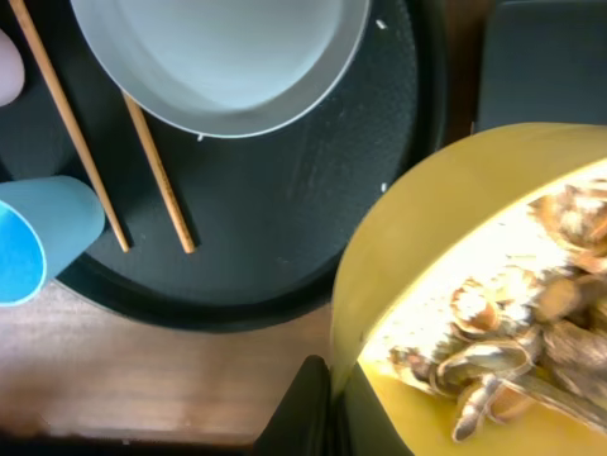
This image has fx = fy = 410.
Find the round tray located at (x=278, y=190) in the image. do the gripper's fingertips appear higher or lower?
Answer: In the image, the gripper's fingertips appear lower than the round tray located at (x=278, y=190).
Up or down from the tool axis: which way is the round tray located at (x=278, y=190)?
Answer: Move the gripper down.
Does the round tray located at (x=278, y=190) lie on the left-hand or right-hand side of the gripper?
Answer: Left, judging by the image.
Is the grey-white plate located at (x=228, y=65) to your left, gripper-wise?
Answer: yes
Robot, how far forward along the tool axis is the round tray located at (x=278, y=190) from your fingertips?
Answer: Approximately 22.1cm.
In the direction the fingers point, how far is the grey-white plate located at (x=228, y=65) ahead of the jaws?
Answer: Looks like 22.8cm.
